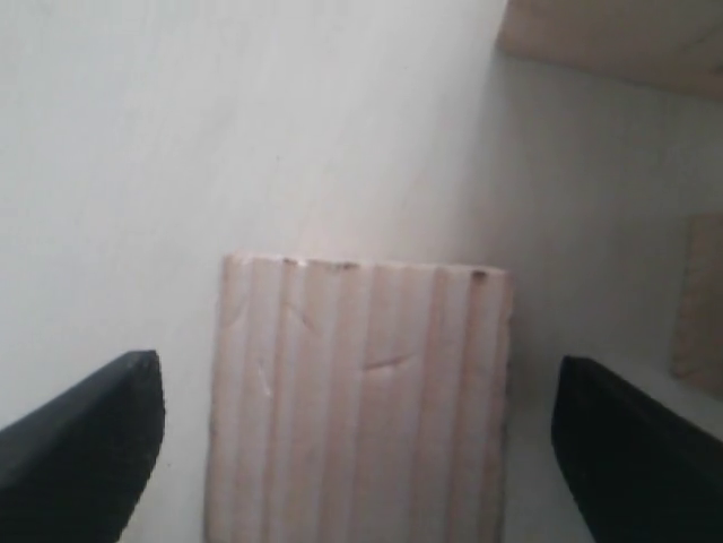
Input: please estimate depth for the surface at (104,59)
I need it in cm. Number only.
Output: 15.0
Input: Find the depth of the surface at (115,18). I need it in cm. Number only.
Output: 14.9
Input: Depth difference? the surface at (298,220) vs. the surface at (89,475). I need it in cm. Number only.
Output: 5.1
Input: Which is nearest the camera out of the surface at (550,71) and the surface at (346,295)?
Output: surface at (346,295)
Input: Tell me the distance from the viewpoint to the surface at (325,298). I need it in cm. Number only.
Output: 9.0
